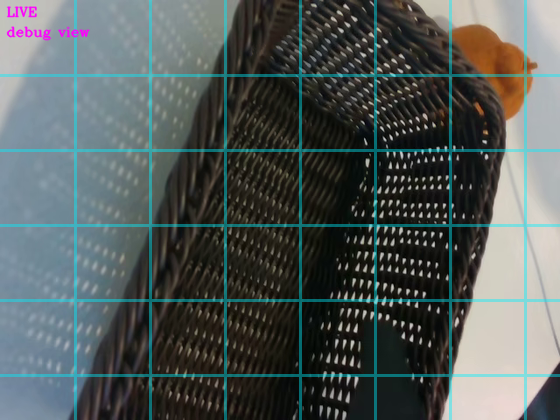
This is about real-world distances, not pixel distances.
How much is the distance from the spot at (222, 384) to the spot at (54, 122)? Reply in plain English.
The straight-line distance between the spot at (222, 384) and the spot at (54, 122) is 0.185 metres.
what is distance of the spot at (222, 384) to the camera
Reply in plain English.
The spot at (222, 384) lies at roughly 0.287 metres from the camera.
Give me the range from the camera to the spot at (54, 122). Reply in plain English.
From the viewpoint of this photo, the spot at (54, 122) is 0.251 metres away.
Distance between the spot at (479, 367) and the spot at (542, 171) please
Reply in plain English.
A straight line from the spot at (479, 367) to the spot at (542, 171) would be 0.251 metres long.
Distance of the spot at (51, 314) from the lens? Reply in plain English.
The distance from the camera to the spot at (51, 314) is 0.252 metres.
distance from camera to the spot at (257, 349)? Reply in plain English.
The distance between the camera and the spot at (257, 349) comes out to 0.302 metres.
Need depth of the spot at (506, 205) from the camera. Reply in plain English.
Relative to the camera, the spot at (506, 205) sits at a depth of 0.510 metres.
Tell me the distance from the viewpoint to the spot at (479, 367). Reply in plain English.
In camera coordinates, the spot at (479, 367) has a depth of 0.490 metres.
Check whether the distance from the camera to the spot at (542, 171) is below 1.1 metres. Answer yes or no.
Yes.
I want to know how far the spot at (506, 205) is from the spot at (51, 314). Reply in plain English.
In the real scene, the spot at (506, 205) and the spot at (51, 314) are separated by 0.460 metres, point to point.
